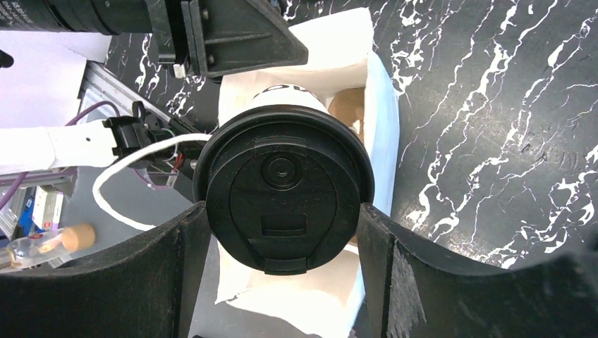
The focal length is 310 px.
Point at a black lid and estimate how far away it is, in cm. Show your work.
Location: (283, 175)
Opposite edges: (205, 145), (355, 226)
Size in the image = sqrt((355 - 205)**2 + (226 - 145)**2) = 170 px
True size ~ 7.8 cm
Depth = focal length * true size / size in the image = 310 * 7.8 / 170 = 14.2 cm
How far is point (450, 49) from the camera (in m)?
0.410
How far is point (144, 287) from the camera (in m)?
0.081
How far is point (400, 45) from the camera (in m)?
0.435
